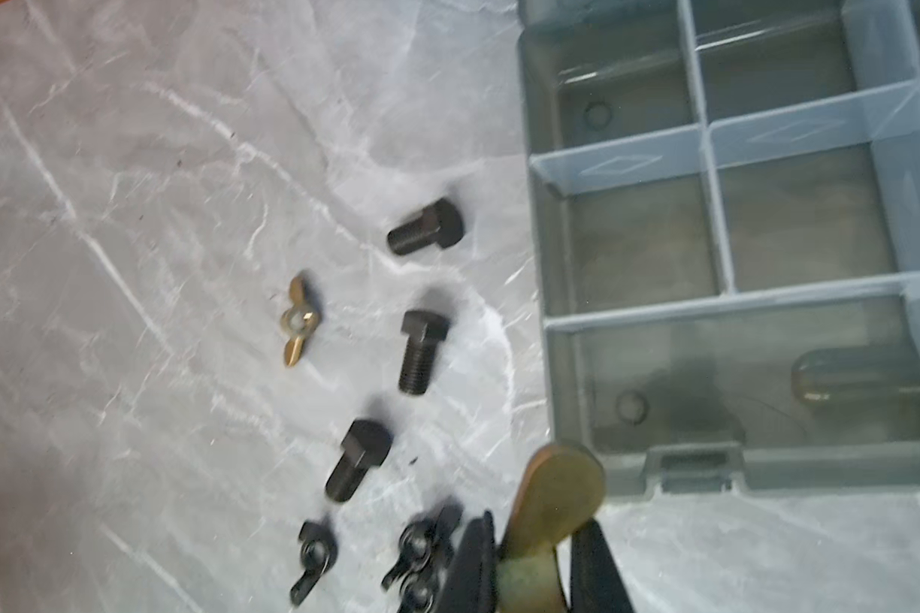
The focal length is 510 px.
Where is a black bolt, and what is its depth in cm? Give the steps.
Pixel: (437, 227)
Opposite edges: (394, 253), (460, 213)
Size in the image = √((460 − 394)² + (253 − 213)²) = 77 px
Actual size ≈ 4.3 cm
Distance = focal length × actual size / size in the image = 510 × 4.3 / 77 = 28.5 cm
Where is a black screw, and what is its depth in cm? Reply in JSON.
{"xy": [367, 440], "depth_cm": 26.4}
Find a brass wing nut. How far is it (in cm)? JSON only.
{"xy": [302, 318], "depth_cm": 29.7}
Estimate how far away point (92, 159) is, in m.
0.39
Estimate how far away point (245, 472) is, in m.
0.31
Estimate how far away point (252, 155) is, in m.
0.34
